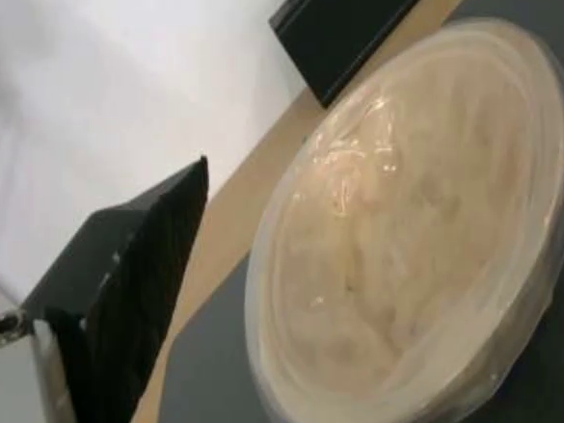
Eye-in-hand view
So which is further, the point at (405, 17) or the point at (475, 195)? point at (405, 17)
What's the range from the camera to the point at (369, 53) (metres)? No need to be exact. 0.54
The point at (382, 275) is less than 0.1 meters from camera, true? No
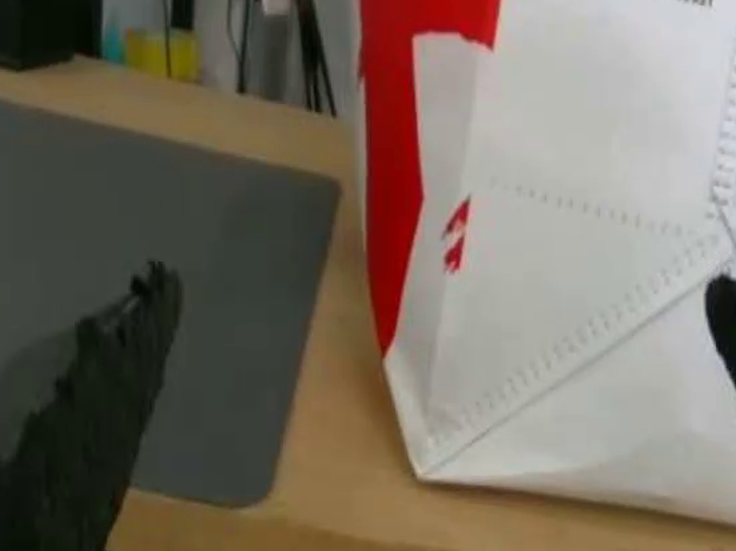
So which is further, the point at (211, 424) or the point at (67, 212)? point at (67, 212)
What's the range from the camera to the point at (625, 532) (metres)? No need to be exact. 0.26
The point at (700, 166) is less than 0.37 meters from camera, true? Yes
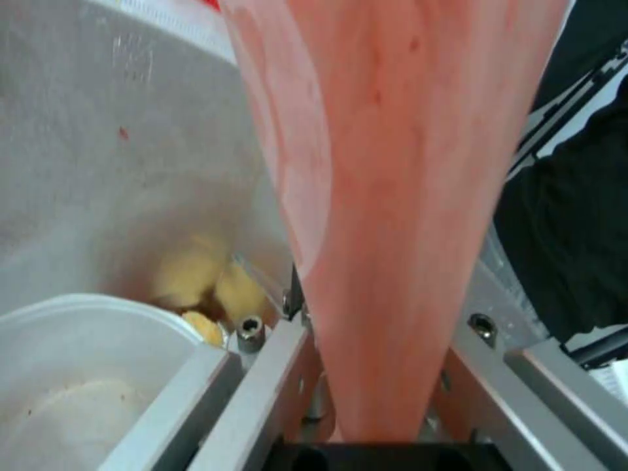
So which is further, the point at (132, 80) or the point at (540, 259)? point at (540, 259)
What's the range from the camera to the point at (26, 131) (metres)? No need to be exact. 0.17
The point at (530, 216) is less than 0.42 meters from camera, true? No
